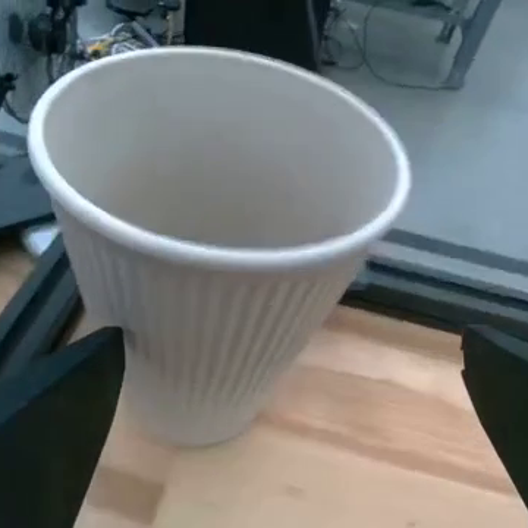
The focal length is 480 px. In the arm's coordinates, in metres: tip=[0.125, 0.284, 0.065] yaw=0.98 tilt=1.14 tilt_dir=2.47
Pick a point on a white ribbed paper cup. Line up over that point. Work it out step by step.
White ribbed paper cup: pixel (214, 235)
Going straight down, the gripper lands at: (298, 351)
Offset right in the image ~ -0.020 m
Offset up in the image ~ 0.054 m
Image right, in the arm's axes = (cos(yaw), sin(yaw)) = (cos(0.98), sin(0.98)) = (0.557, 0.830)
Image up, in the arm's axes = (-sin(yaw), cos(yaw)) = (-0.830, 0.557)
Move = offset right * image right + offset up * image up = -0.020 * (0.557, 0.830) + 0.054 * (-0.830, 0.557) = (-0.056, 0.013) m
Goal = tip + move = (0.125, 0.284) + (-0.056, 0.013) = (0.069, 0.297) m
Length of the move = sqrt((-0.056)**2 + 0.013**2) = 0.057 m
Lined up already (within 0.02 m)? 0.057 >= 0.02, so no
